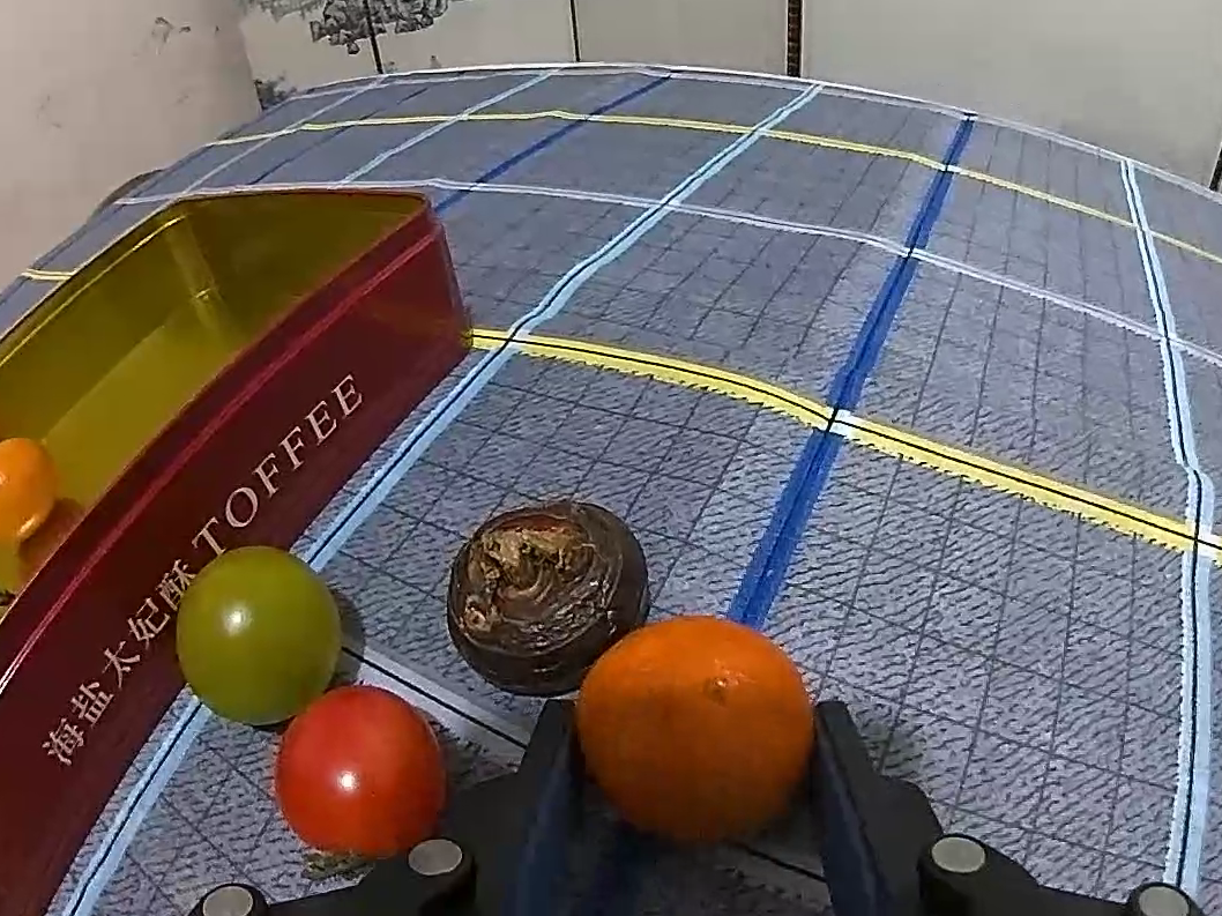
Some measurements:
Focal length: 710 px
the orange near column 693, row 721 span across - 3.7 centimetres
the dark brown wrinkled fruit near column 545, row 585 / the green tomato near column 256, row 622 distance - 5.6 centimetres
